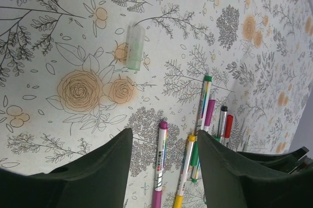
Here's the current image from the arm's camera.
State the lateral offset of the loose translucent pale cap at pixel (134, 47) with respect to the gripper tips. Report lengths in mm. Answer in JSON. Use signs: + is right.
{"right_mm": -31}
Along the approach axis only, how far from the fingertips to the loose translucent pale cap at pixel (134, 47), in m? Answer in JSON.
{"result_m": 0.087}
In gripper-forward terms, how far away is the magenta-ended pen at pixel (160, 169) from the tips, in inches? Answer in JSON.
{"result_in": 0.9}
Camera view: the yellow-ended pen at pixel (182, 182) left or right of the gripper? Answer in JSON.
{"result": "right"}
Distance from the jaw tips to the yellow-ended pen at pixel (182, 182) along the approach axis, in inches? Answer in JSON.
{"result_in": 0.9}
